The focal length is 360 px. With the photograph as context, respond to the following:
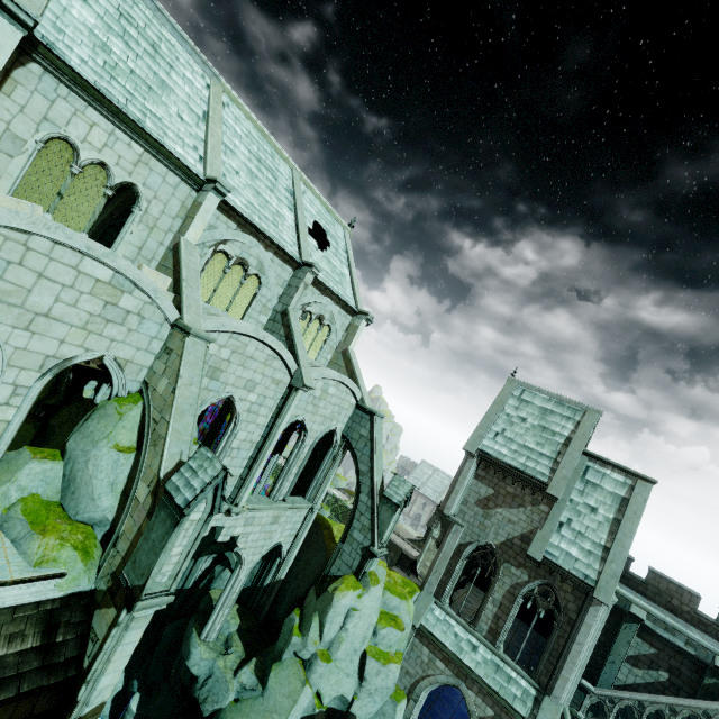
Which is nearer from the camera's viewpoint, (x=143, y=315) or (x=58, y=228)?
(x=58, y=228)

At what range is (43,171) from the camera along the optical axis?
56.8 feet

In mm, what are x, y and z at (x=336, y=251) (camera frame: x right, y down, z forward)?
(-1520, -7157, 23734)

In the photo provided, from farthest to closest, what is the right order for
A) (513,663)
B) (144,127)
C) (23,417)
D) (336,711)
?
(513,663) > (336,711) > (144,127) > (23,417)

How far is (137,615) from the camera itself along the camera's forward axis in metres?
8.39

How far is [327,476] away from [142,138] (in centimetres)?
1721

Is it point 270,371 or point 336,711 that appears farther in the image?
point 336,711

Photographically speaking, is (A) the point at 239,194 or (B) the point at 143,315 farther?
(A) the point at 239,194

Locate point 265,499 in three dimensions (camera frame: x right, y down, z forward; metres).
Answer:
(-4.66, 6.95, 17.86)

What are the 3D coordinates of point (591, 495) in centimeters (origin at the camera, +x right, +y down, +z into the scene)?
(1267, 746, 1964)

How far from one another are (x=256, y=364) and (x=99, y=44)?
11.5m

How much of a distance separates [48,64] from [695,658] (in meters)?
33.7

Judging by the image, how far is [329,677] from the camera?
1619 centimetres

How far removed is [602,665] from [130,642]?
22.5 meters

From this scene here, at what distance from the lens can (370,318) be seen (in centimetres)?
2284

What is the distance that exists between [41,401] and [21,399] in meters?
15.5

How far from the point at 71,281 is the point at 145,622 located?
8.59 m

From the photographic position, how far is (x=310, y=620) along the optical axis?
16438 millimetres

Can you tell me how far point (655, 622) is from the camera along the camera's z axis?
1798cm

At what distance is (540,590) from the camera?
60.2ft

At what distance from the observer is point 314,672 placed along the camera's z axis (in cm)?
1567

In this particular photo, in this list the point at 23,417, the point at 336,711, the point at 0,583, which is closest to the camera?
the point at 0,583

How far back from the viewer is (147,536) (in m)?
8.61
